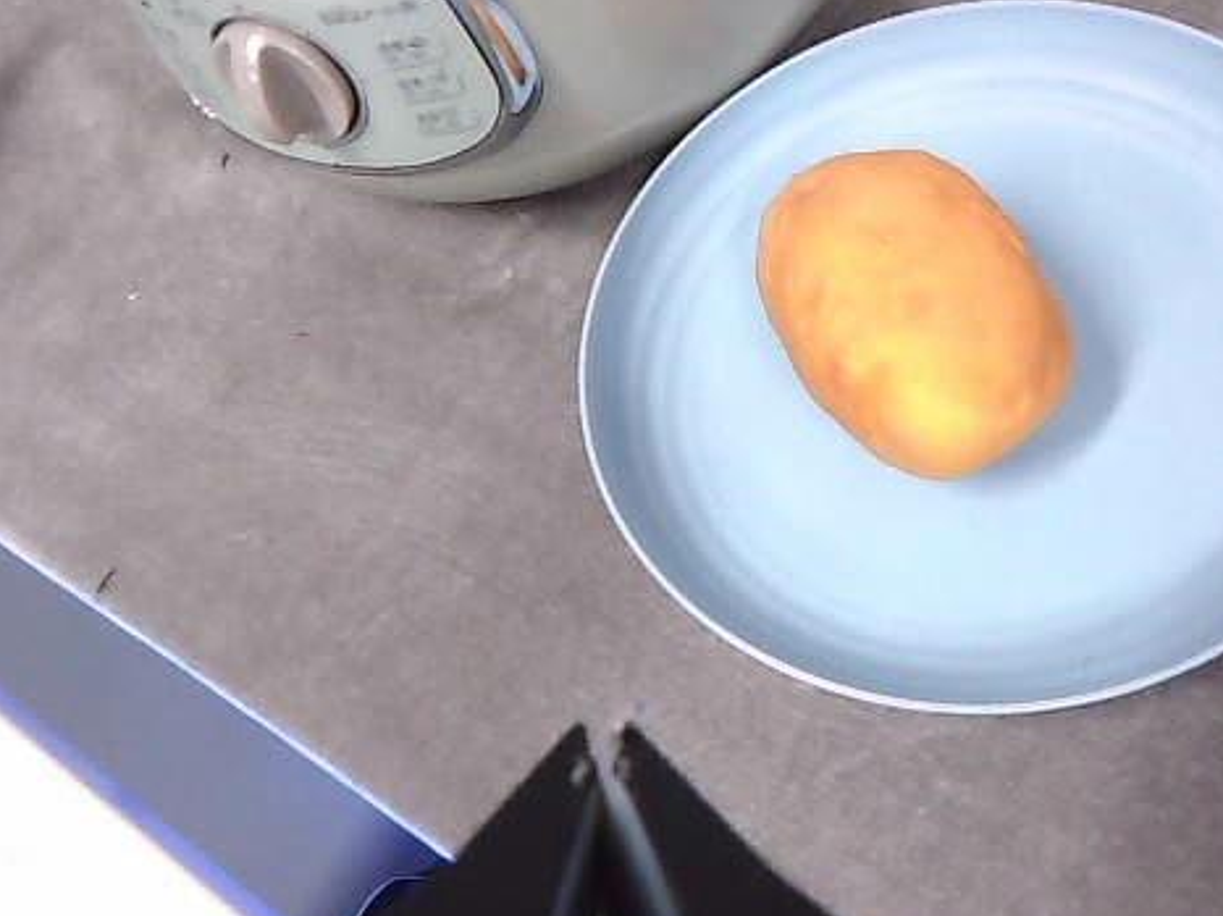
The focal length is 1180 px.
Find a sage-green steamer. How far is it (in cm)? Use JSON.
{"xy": [452, 32], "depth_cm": 29.3}
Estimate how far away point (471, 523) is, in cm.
34.7
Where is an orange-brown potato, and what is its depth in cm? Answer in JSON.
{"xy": [914, 308], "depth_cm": 26.6}
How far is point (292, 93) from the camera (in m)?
0.312
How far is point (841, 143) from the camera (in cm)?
34.7
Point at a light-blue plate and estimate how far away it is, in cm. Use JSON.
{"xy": [1213, 505], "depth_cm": 28.4}
